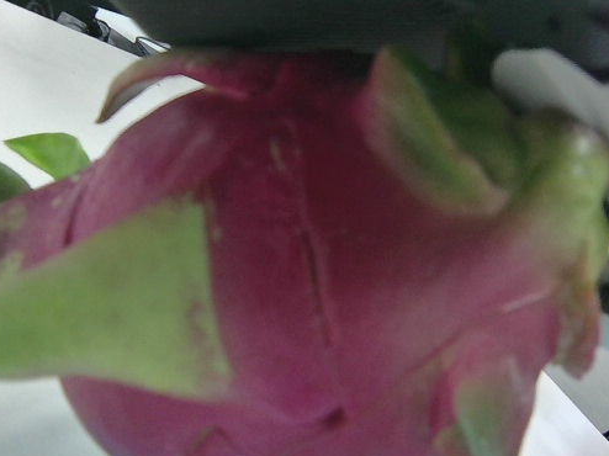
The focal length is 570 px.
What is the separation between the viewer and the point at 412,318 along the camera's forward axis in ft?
0.280

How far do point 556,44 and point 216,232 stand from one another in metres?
0.055

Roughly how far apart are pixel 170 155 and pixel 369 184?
0.031 meters

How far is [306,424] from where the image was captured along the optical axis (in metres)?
0.089

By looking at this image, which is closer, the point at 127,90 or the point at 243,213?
the point at 243,213

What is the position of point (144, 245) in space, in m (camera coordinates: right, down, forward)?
(-0.024, 0.003, 0.086)

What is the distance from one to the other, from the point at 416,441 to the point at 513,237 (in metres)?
0.037

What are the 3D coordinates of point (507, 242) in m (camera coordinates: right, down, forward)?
(0.030, 0.002, 0.084)

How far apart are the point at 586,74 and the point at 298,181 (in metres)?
0.044

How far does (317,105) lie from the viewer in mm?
87

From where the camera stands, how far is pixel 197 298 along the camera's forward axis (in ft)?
0.278

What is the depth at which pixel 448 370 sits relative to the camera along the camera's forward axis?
90 mm

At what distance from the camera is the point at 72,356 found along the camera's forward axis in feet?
0.286

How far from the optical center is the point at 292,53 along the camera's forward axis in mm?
91

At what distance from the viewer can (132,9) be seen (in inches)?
3.41

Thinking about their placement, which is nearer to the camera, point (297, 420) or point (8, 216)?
point (297, 420)

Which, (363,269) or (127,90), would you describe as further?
(127,90)

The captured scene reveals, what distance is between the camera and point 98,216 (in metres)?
0.095

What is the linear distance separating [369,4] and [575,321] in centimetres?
5.9

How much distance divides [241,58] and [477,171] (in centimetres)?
4.1

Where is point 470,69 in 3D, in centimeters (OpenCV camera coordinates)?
(2.5, -2.4, 8.6)
